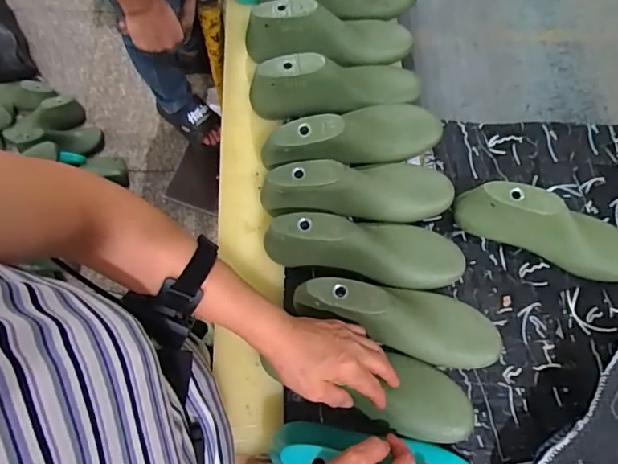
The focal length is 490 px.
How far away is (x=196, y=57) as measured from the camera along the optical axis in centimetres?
143.8

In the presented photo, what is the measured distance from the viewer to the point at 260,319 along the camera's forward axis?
44.5 cm

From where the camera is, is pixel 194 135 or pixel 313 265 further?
pixel 194 135

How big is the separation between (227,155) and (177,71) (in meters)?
0.655

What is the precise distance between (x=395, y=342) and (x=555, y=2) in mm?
670

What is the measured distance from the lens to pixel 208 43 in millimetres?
932

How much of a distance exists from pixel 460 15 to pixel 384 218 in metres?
0.427

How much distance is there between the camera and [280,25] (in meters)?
0.650

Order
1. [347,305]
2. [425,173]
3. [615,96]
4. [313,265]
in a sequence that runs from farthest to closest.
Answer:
[615,96]
[425,173]
[313,265]
[347,305]

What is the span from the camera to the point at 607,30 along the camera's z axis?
82.6 centimetres

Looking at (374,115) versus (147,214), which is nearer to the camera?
(147,214)

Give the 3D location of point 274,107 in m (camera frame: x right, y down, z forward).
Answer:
(-0.046, -0.165, 0.645)

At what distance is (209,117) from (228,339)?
35.87 inches

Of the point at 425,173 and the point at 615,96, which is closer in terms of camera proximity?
the point at 425,173

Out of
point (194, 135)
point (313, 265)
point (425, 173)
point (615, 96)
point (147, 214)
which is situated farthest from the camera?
point (194, 135)

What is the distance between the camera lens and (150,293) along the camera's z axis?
417 mm

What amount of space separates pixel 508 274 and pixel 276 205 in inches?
12.06

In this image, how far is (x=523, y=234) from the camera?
0.596 m

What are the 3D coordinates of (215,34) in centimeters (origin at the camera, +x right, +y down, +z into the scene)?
(-17.3, -36.6, 90.3)

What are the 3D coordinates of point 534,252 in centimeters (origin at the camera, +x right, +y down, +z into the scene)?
(28.4, 2.6, 62.0)

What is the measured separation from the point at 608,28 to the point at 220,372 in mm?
831

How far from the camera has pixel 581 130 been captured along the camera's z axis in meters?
0.696

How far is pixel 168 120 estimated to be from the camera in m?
1.404
